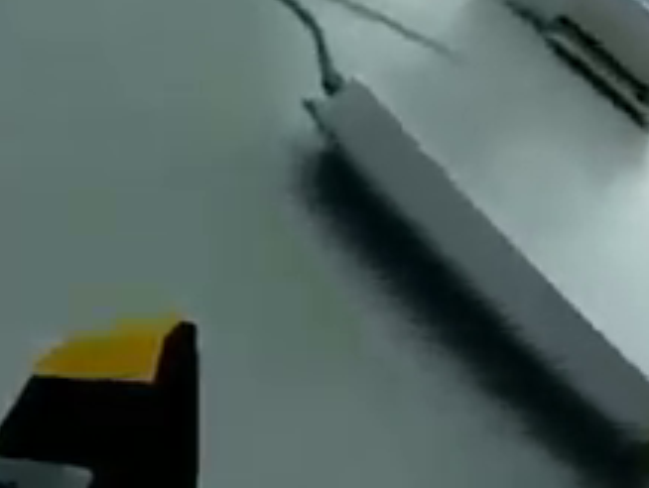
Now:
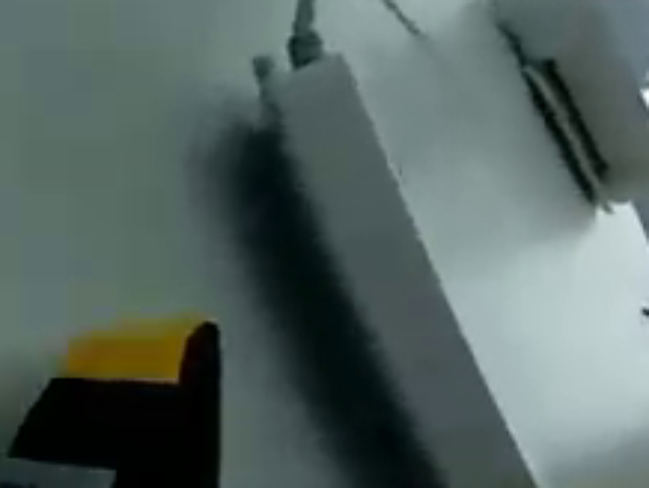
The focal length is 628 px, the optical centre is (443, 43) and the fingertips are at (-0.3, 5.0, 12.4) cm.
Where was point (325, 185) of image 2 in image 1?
[389, 182]
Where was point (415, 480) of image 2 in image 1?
[527, 368]
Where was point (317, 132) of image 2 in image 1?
[367, 145]
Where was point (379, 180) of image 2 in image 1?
[432, 174]
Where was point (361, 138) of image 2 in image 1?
[405, 146]
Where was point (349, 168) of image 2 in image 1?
[403, 168]
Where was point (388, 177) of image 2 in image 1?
[439, 172]
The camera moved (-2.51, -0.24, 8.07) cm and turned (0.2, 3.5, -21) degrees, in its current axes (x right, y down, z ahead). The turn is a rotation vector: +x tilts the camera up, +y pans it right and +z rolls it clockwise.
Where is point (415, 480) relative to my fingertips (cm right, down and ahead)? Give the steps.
Same point in image 1: (527, 368)
Lens distortion: too large to triangulate
Depth ≈ 18.2 cm
Right of the camera ≈ -1.0 cm
Down from the camera ≈ 15.5 cm
From the fingertips = (right, down, depth) − fingertips = (-1.0, 15.5, 18.2) − (-0.3, 5.0, 12.4) = (-0.7, 10.5, 5.8) cm
Is that point where the fingertips would close? no
